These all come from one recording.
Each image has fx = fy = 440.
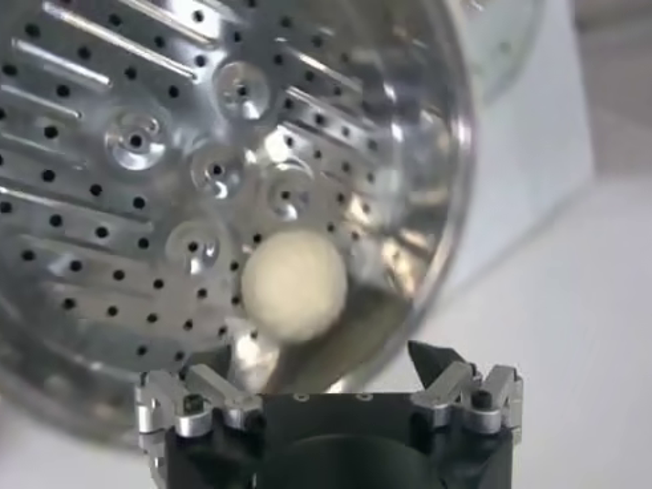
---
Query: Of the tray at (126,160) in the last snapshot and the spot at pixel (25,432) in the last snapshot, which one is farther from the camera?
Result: The spot at pixel (25,432) in the last snapshot.
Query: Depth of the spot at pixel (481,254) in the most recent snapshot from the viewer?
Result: Around 62.3 centimeters.
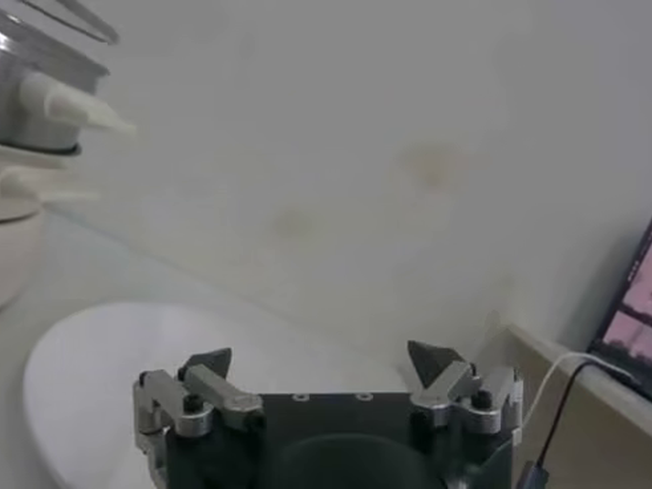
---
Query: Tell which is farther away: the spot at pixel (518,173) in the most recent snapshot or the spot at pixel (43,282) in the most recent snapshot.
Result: The spot at pixel (518,173) in the most recent snapshot.
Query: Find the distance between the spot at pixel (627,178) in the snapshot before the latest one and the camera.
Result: Around 68.4 centimeters.
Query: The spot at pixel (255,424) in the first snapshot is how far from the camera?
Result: Around 14.4 centimeters.
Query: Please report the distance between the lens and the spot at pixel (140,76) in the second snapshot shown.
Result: Around 63.1 centimeters.
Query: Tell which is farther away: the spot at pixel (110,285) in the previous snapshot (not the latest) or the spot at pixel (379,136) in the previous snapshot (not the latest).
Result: The spot at pixel (379,136) in the previous snapshot (not the latest).
